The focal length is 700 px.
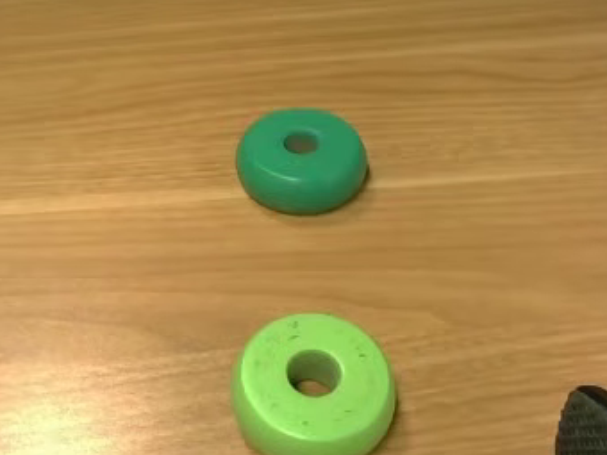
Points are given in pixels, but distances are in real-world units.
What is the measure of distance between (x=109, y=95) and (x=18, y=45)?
0.083 meters

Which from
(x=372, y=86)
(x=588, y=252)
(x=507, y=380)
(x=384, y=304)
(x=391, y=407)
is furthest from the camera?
(x=372, y=86)

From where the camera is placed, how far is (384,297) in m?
0.275

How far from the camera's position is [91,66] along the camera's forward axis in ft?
1.251

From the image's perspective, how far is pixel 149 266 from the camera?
279 millimetres

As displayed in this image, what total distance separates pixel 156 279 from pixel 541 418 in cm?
14.6

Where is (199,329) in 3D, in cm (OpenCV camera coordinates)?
(-3.9, 3.8, 25.9)

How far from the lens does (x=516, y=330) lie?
267 mm

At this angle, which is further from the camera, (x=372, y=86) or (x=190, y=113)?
(x=372, y=86)

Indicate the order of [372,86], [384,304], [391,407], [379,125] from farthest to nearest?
1. [372,86]
2. [379,125]
3. [384,304]
4. [391,407]

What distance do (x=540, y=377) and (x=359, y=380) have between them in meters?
0.070

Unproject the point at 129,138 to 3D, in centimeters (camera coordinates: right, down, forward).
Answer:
(-8.6, -4.4, 33.8)

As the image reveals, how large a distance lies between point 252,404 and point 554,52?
29.0 cm

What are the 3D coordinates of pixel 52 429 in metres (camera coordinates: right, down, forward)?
(-0.083, 0.067, 0.227)

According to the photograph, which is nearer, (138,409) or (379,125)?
(138,409)

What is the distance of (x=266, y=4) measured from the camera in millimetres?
438

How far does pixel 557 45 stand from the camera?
41.3cm

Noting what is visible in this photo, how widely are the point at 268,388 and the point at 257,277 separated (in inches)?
2.56

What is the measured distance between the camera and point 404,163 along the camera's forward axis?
0.333 m

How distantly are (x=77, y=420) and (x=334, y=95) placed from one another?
0.705 ft

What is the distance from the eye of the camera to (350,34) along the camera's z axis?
41.5cm

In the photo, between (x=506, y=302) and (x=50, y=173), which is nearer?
(x=506, y=302)

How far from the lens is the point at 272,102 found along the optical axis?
14.30 inches
